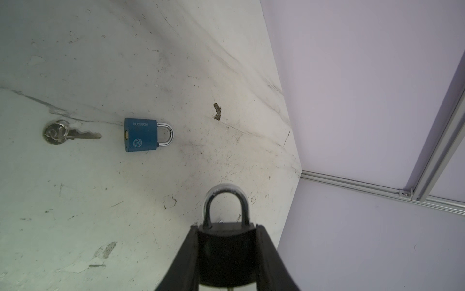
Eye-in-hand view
Moving the blue padlock at pixel (141, 129) the greatest distance sideways to touch a side border, which border, left or right, would it touch?
Answer:
right
Loading items starting from the right side of the image, is the blue padlock at pixel (141, 129) loaded after or before the dark padlock at pixel (226, 239)?
Answer:
after
Cutting a taut straight cable from the camera to each object, which object, the dark padlock at pixel (226, 239) or the blue padlock at pixel (141, 129), gets the shorter cable?
Answer:
the dark padlock
